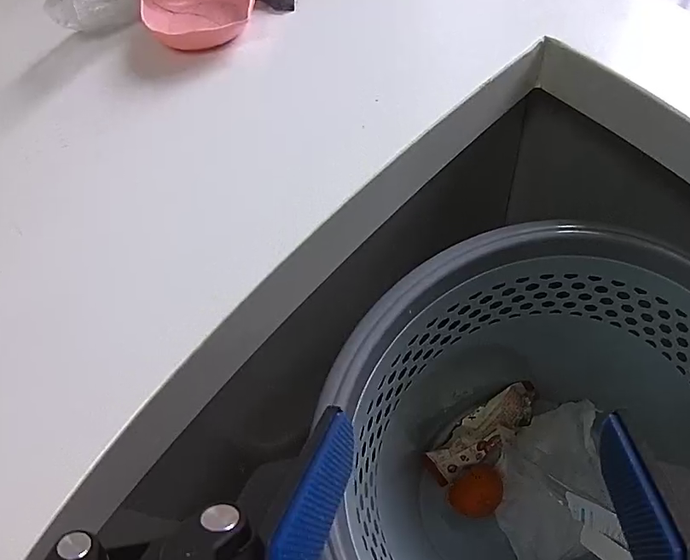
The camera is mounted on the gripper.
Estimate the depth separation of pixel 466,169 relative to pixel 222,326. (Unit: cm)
8.4 cm
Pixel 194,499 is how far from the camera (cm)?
27.2 cm
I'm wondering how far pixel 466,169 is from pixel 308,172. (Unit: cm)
10.2 cm
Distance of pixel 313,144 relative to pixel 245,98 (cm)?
5.0 cm
